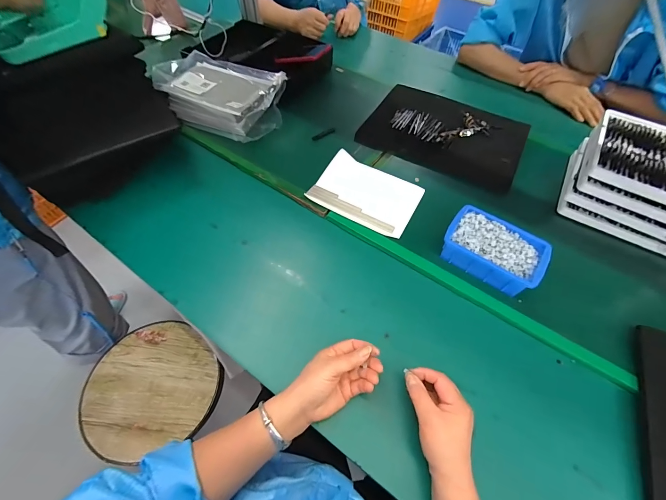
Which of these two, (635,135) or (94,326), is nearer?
(635,135)

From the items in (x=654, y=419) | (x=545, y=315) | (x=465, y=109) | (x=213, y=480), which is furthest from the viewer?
(x=465, y=109)

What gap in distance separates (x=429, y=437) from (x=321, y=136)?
1.990 ft

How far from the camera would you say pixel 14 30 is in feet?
1.604

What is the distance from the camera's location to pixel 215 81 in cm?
68.8

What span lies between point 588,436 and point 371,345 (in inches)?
12.15

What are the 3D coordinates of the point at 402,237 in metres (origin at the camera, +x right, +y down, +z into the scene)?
(0.126, -0.022, 0.539)

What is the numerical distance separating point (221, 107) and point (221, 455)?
635 mm

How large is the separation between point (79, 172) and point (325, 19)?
2.822 ft

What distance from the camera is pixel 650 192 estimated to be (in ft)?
1.553

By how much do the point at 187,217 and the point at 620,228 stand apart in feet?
2.630

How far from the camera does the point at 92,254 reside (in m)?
1.088

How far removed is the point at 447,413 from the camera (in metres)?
0.346

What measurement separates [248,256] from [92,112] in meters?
0.398

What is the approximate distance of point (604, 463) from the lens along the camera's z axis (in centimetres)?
37.6

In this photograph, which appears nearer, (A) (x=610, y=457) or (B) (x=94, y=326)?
(A) (x=610, y=457)

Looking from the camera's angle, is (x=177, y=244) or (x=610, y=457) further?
(x=177, y=244)

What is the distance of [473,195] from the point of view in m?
0.619

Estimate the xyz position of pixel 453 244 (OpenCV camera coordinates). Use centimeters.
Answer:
(19.3, -0.9, 47.9)

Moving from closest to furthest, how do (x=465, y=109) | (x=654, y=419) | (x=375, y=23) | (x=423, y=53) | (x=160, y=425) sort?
(x=654, y=419) → (x=160, y=425) → (x=465, y=109) → (x=423, y=53) → (x=375, y=23)

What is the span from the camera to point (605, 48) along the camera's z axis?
29.90 inches

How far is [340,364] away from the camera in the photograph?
37.8 centimetres

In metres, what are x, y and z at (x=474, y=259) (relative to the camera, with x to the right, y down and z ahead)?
(0.222, 0.014, 0.468)
